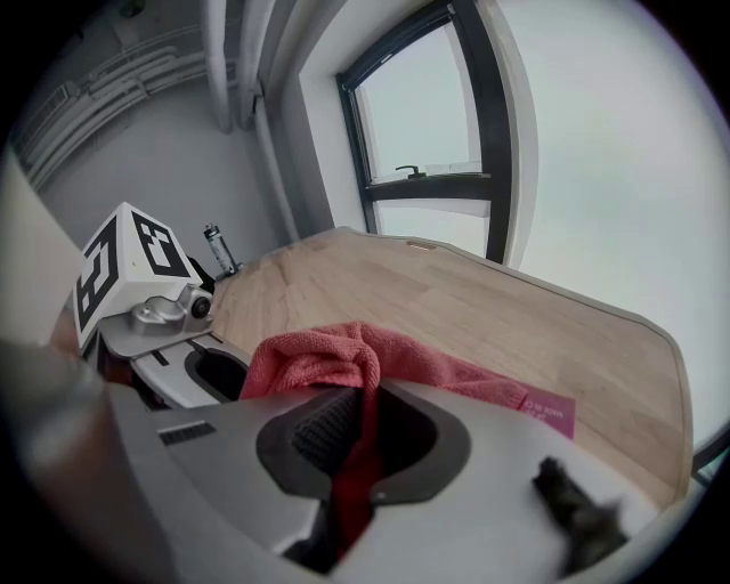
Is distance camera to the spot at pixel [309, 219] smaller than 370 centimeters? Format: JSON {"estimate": true}
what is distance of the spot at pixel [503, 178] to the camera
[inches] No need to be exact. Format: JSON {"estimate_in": 17}
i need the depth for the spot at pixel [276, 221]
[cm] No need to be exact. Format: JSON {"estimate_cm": 161}
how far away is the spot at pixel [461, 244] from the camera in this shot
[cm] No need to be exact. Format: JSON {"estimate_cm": 80}
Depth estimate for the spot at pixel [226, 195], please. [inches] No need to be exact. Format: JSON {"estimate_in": 54}
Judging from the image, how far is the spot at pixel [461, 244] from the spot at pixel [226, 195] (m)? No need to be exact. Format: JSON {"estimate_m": 2.23}
